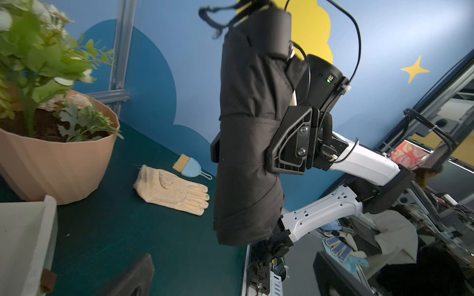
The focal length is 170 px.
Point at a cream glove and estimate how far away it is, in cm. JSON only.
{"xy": [174, 188], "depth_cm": 53.6}
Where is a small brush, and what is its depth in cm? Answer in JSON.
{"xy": [188, 166], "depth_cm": 65.9}
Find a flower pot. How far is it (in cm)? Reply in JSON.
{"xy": [64, 163], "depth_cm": 29.3}
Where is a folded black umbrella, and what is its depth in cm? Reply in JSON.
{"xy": [248, 128], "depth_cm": 11.9}
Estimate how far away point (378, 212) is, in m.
0.39
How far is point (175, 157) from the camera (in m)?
0.65
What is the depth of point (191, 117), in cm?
67.8
